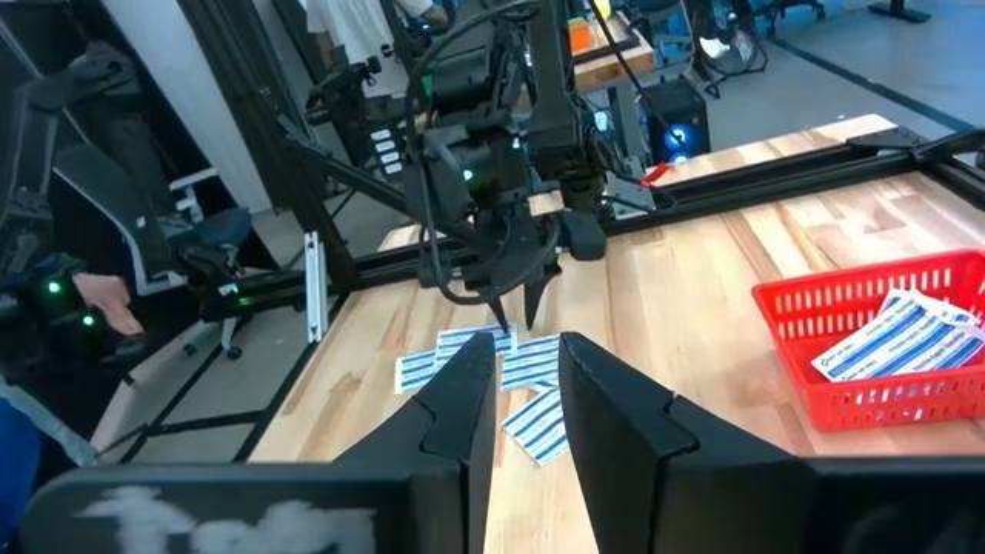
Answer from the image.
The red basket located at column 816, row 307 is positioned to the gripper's right.
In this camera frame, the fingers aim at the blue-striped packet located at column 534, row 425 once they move down.
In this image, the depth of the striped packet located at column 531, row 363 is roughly 492 mm.
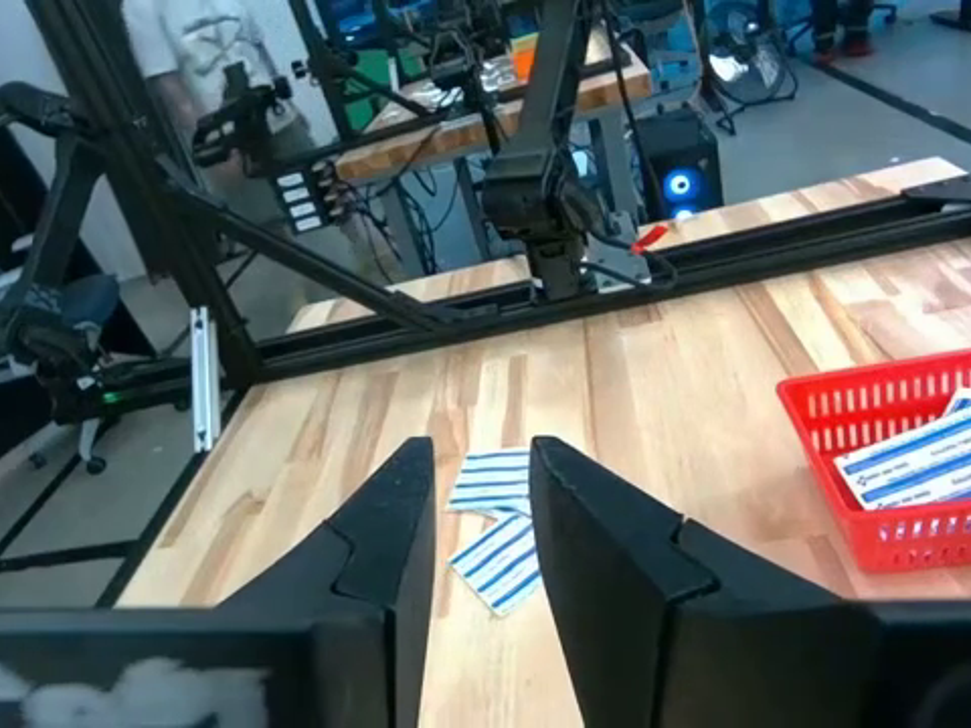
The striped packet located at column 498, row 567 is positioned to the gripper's right.
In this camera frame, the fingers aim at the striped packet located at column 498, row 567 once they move down.
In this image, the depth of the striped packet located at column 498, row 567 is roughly 421 mm.
